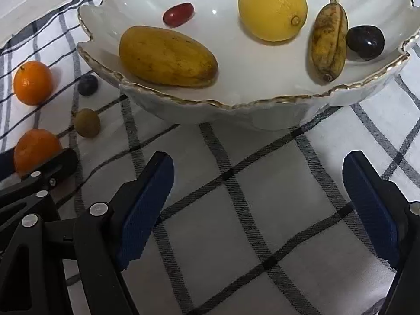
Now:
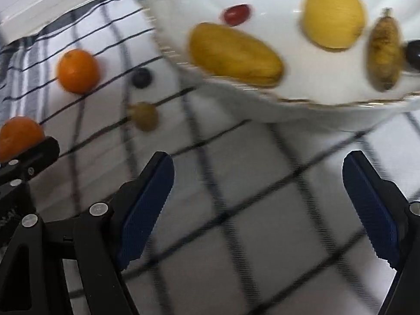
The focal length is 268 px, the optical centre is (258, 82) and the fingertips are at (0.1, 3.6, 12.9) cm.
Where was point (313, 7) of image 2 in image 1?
[250, 0]
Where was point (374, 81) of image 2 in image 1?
[313, 74]
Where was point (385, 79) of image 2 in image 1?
[324, 71]
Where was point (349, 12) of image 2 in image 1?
[286, 2]
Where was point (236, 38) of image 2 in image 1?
[163, 40]
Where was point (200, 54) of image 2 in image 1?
[130, 59]
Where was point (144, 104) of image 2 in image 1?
[87, 112]
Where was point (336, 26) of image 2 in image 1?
[274, 18]
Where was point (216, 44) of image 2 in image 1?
[143, 48]
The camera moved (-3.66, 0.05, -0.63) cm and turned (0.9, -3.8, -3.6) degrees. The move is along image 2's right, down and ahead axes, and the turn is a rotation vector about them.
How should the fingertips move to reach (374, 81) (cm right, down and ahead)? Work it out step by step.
In image 1: (313, 74)
Lens distortion: too large to triangulate
Estimated depth ~ 19.8 cm
Right of the camera ~ 9.2 cm
Down from the camera ~ 0.0 cm
From the fingertips = (right, down, depth) - fingertips = (9.2, 0.0, 19.8) - (0.1, 3.6, 12.9) = (9.1, -3.6, 6.9) cm
Is that point where the fingertips would close? no
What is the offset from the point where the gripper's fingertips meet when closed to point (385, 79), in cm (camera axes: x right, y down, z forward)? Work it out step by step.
In image 1: (324, 71)
Lens distortion: too large to triangulate
Estimated depth ~ 18.0 cm
Right of the camera ~ 9.3 cm
Down from the camera ~ -0.2 cm
From the fingertips = (right, down, depth) - fingertips = (9.3, -0.2, 18.0) - (0.1, 3.6, 12.9) = (9.2, -3.8, 5.1) cm
Is that point where the fingertips would close? no
